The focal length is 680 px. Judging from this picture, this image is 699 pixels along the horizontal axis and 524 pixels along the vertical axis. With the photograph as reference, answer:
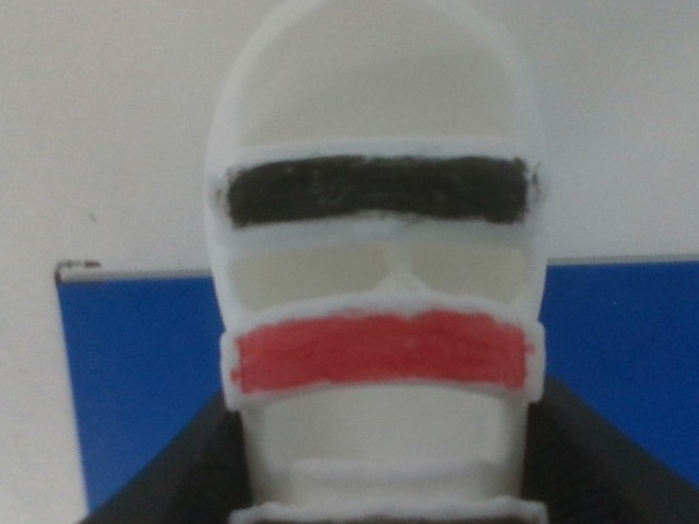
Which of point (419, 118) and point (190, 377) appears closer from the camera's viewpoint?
point (419, 118)

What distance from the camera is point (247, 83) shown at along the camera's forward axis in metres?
0.091

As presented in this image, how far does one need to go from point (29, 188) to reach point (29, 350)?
0.040 metres

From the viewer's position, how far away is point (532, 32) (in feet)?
0.486

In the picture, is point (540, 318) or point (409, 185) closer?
point (409, 185)

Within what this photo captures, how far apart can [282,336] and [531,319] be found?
0.087 m

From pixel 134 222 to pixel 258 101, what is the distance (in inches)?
3.42

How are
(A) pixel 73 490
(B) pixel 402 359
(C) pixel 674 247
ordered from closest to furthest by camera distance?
(B) pixel 402 359 → (C) pixel 674 247 → (A) pixel 73 490

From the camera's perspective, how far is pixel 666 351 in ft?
0.519

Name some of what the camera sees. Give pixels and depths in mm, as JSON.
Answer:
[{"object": "sneaker", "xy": [374, 279], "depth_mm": 85}, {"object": "mat", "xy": [686, 368], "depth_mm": 159}, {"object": "black strap", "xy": [378, 188], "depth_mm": 83}, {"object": "red strap", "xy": [383, 354], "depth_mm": 81}]

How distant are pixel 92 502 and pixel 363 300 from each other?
130 mm

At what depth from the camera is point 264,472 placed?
85 mm

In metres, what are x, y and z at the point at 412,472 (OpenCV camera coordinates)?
(0.008, 0.025, 0.082)

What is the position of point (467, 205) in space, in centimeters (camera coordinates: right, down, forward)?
(1.5, -0.7, 8.3)

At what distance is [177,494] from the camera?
84mm

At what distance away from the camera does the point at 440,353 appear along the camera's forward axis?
81mm

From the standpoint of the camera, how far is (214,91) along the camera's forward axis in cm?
15.8

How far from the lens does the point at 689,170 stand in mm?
151
